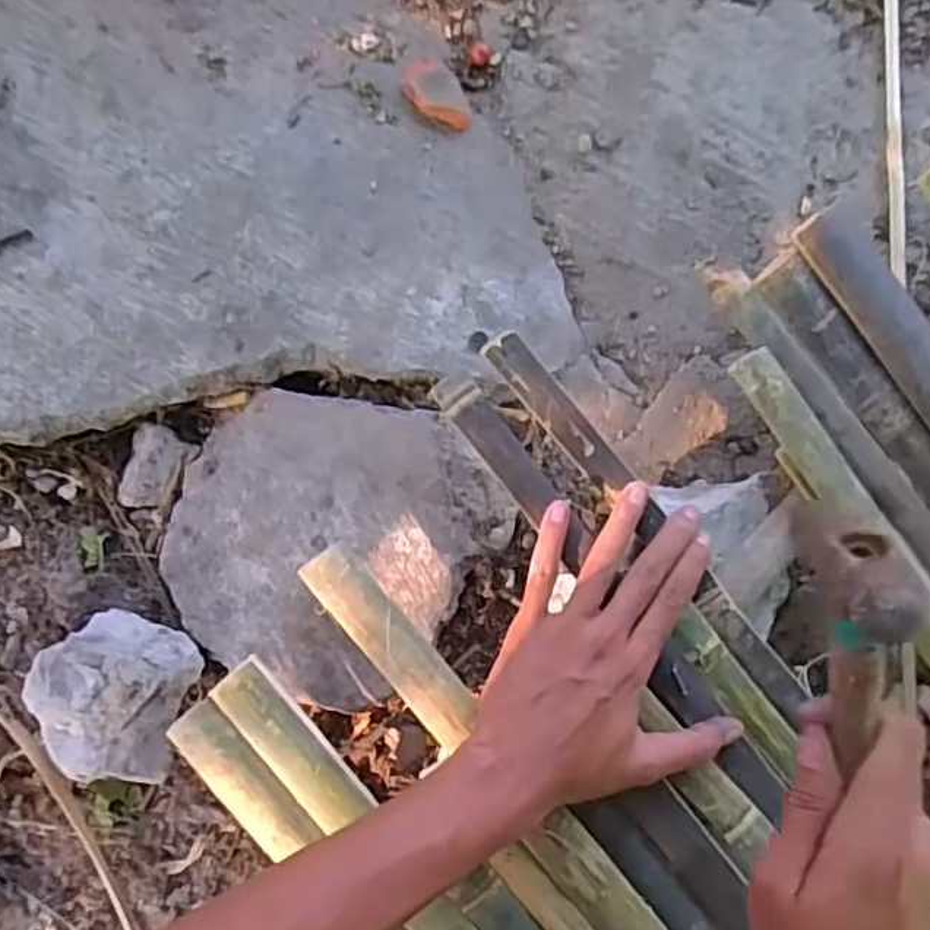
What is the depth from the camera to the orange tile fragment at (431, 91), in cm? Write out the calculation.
Edges: (414, 61), (459, 131)
Real span parallel to the image plane ≈ 5.8 cm
Span in pixels = sqrt((459 - 414)^2 + (131 - 61)^2) = 83 px
Focal length ≈ 820 px
Depth = focal length * real span / span in pixels = 820 * 5.8 / 83 = 57.3 cm
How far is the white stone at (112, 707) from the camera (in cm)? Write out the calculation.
Edges: (24, 679), (199, 679)
Real span parallel to the image plane ≈ 10.7 cm
Span in pixels = 199 - 24 = 175 px
Depth = focal length * real span / span in pixels = 820 * 10.7 / 175 = 50.1 cm
